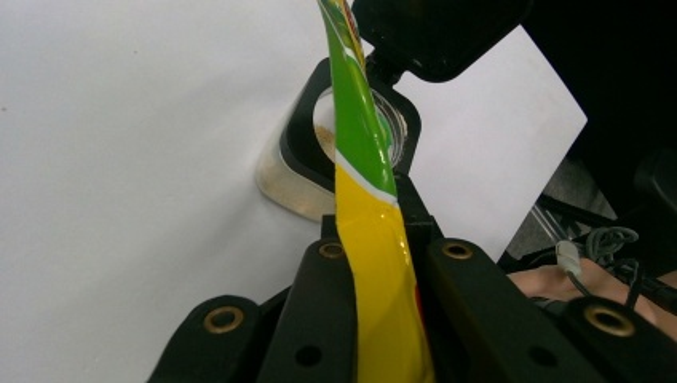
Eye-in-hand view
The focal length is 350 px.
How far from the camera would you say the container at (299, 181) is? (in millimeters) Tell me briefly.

200 mm from the camera.

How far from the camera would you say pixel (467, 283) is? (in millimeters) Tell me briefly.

66 mm from the camera.

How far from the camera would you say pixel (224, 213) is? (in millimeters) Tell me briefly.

230 mm from the camera.

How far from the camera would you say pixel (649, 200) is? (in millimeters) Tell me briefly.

345 mm from the camera.

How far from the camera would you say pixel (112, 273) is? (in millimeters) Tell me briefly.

196 mm from the camera.

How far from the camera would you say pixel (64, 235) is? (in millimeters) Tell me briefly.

191 mm from the camera.

